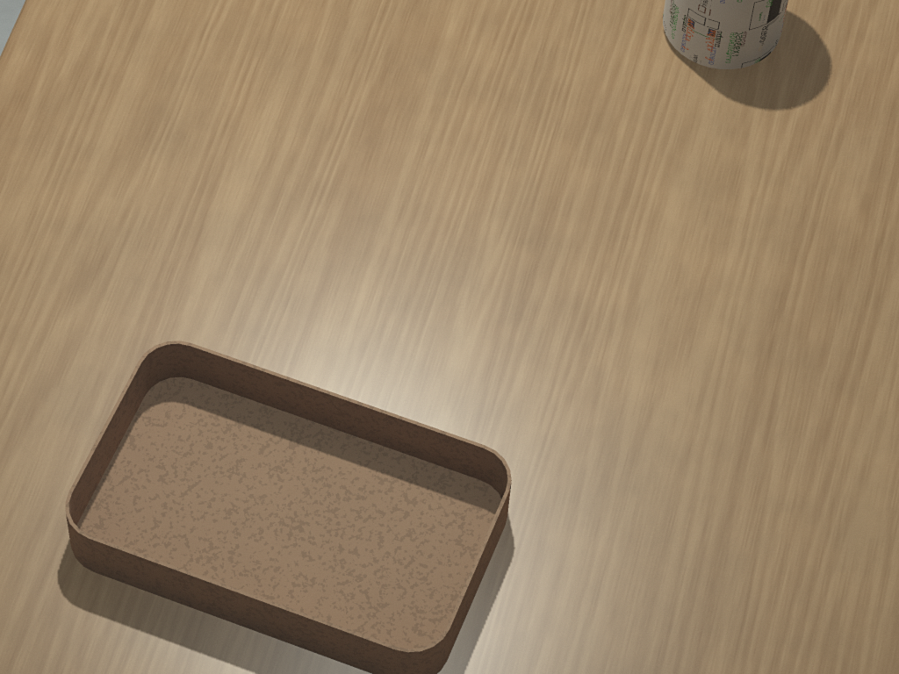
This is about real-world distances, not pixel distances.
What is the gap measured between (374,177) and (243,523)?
0.883ft

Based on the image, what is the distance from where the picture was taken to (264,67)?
1847 mm

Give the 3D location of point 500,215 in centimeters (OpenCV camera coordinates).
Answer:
(3.3, -7.8, 178.8)

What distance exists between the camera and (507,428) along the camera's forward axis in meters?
1.701

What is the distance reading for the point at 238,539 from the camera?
64.90 inches

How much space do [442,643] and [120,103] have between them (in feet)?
1.511

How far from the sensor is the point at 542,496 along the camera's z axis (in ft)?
5.498

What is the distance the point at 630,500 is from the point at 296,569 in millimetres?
206

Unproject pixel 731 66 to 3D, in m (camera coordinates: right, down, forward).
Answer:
(0.187, -0.180, 1.850)

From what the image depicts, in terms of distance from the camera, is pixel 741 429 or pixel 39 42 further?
pixel 39 42

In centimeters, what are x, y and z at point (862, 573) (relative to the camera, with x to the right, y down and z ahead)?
(24.5, 14.0, 165.5)

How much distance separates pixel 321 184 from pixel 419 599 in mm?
308

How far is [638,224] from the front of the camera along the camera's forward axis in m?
1.788

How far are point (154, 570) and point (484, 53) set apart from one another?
456mm

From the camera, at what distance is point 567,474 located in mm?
1685

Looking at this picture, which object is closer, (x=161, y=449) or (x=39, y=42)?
(x=161, y=449)

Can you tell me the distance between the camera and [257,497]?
166.5 cm

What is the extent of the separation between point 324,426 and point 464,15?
33.8cm

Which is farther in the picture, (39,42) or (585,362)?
(39,42)

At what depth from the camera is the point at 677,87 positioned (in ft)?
6.071

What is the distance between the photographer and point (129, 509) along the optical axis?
1.657 metres
